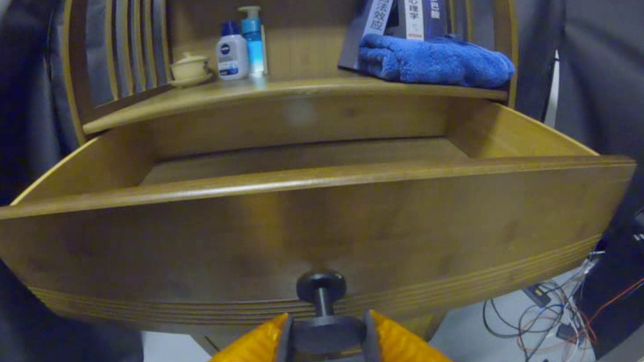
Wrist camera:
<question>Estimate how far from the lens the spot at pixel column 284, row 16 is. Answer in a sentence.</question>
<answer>The scene depth at the spot at pixel column 284, row 16 is 53 cm.</answer>
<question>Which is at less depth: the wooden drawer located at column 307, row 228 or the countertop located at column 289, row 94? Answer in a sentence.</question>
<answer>Between the wooden drawer located at column 307, row 228 and the countertop located at column 289, row 94, the lens is nearest to the wooden drawer.</answer>
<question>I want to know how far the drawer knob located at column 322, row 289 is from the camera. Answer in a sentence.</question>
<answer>Seen from the camera, the drawer knob located at column 322, row 289 lies at a depth of 13 cm.</answer>
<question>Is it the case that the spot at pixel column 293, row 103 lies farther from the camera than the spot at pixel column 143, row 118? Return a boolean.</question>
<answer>True</answer>
